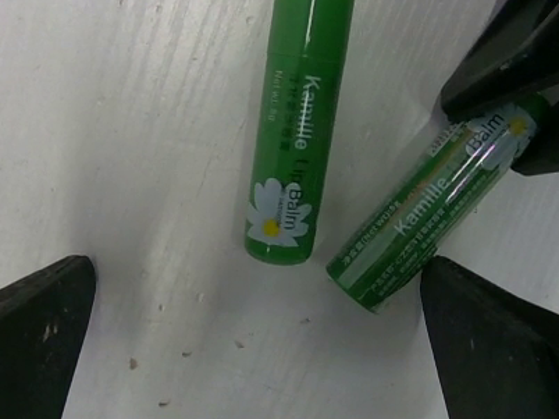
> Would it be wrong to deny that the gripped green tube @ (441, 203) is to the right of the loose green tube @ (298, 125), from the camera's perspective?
Yes
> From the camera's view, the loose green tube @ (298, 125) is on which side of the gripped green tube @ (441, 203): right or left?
Left
